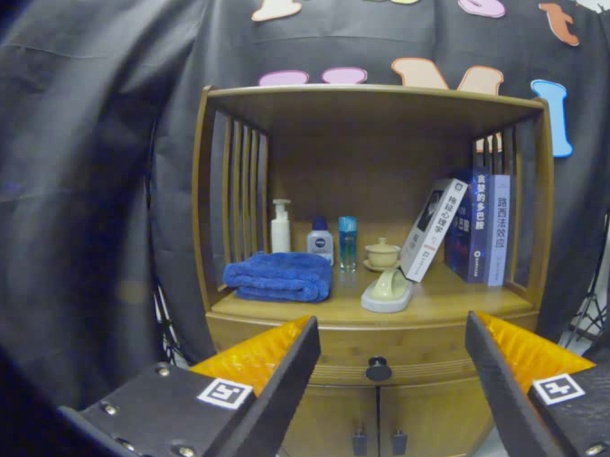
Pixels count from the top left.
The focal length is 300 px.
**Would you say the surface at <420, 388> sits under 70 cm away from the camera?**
yes

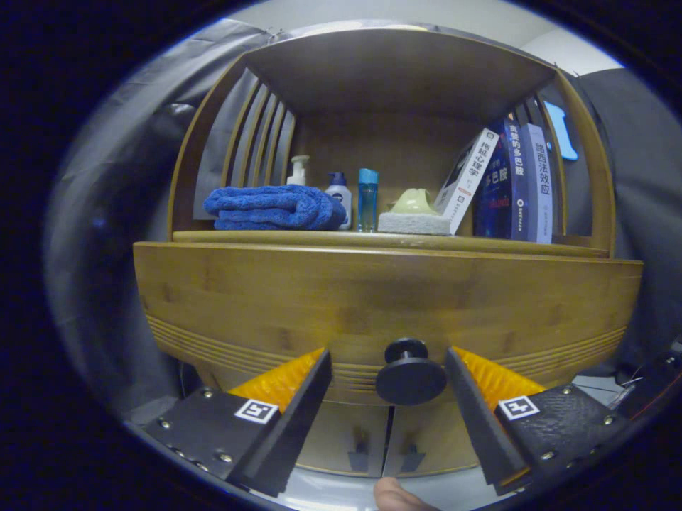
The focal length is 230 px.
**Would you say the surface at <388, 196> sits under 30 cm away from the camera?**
no

